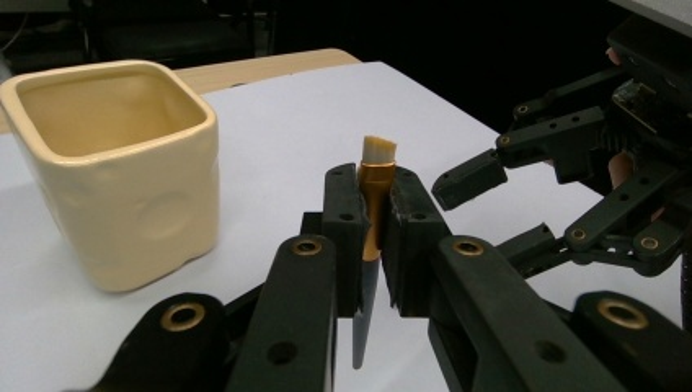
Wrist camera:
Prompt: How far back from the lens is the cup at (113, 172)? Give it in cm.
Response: about 15.8 cm

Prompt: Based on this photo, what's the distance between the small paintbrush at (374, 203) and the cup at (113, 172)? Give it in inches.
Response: about 4.9 in

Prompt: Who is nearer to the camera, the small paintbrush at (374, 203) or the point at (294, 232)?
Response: the small paintbrush at (374, 203)

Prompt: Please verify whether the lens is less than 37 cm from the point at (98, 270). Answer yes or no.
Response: yes

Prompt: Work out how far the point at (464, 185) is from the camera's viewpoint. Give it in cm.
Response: about 19.7 cm

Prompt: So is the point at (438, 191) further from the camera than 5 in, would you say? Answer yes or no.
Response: yes

